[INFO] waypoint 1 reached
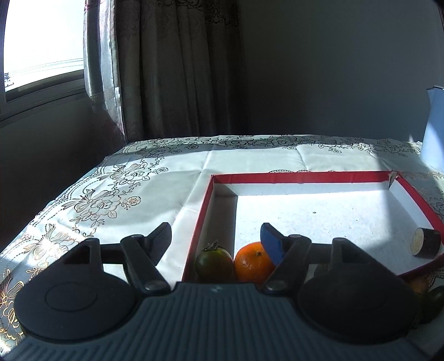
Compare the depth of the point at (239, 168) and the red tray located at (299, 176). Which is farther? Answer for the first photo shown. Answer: the point at (239, 168)
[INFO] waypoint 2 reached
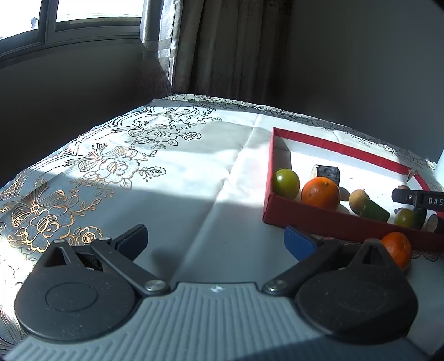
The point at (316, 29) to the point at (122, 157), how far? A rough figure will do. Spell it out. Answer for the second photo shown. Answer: one hundred thirty-two centimetres
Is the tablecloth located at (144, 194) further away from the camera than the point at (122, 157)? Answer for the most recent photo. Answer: no
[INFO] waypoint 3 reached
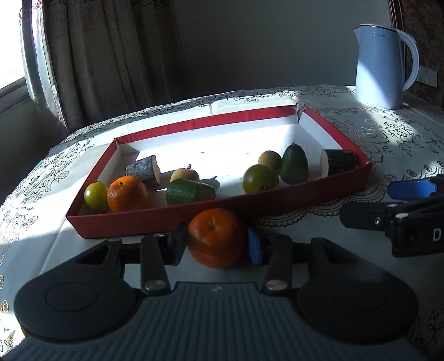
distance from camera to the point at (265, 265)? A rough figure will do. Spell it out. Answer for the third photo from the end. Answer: fifteen centimetres
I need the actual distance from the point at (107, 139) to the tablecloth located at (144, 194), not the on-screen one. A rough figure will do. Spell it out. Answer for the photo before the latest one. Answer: seventeen centimetres
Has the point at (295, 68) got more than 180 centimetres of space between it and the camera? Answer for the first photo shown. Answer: no
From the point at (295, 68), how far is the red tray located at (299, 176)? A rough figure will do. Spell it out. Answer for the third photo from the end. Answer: one hundred four centimetres
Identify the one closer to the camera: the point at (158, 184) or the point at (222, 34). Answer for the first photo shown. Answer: the point at (158, 184)
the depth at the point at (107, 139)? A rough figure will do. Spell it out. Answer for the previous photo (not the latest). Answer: thirty-one centimetres
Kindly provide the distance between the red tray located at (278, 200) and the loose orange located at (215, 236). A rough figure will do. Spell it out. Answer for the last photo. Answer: six centimetres
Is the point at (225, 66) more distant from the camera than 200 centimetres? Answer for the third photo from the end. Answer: no
